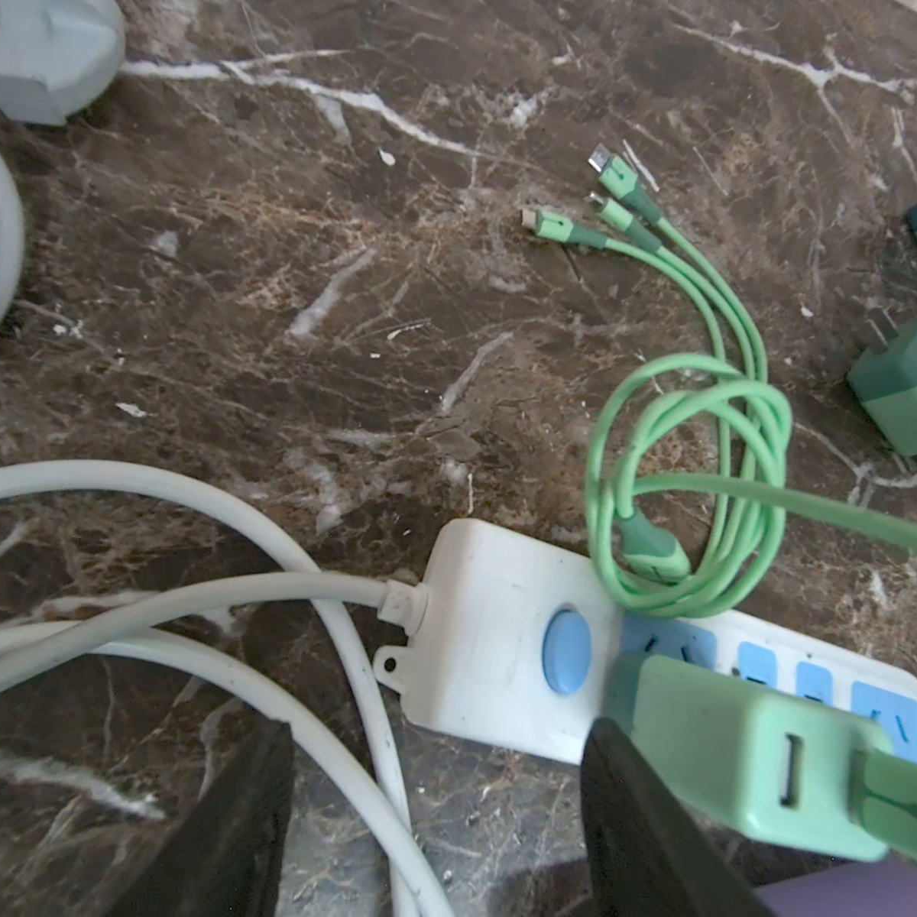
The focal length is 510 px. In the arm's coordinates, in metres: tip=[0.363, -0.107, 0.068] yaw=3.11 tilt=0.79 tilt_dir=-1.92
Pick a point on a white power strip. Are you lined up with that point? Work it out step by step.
White power strip: at (469, 679)
Going straight down, the gripper lands at: (373, 708)
Offset right in the picture ≈ 0.020 m
Offset up in the picture ≈ 0.008 m
Picture right, in the arm's axes = (cos(yaw), sin(yaw)) = (cos(3.11), sin(3.11)) = (-1.000, 0.032)
Picture up, in the arm's axes = (-sin(yaw), cos(yaw)) = (-0.032, -1.000)
Move = offset right * picture right + offset up * picture up = 0.020 * (-1.000, 0.032) + 0.008 * (-0.032, -1.000) = (-0.020, -0.007) m
New position = tip + move = (0.363, -0.107) + (-0.020, -0.007) = (0.343, -0.114) m
Length of the move = sqrt((-0.020)^2 + (-0.007)^2) = 0.021 m
Lined up (within 0.02 m)? 0.021 >= 0.02, so no
